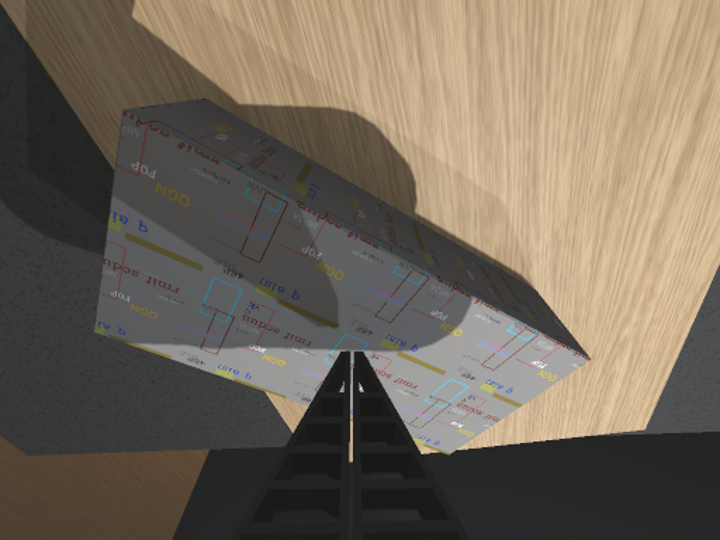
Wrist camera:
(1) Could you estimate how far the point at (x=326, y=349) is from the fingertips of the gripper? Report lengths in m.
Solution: 0.019 m.
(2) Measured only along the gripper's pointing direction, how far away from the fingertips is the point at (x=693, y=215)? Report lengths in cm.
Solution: 6.1 cm.
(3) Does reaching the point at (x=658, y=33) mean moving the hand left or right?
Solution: Right.
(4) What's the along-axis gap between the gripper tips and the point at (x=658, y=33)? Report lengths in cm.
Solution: 6.2 cm.
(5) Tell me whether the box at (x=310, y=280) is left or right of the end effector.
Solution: Left.
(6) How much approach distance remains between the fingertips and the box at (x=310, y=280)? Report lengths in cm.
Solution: 1.4 cm.
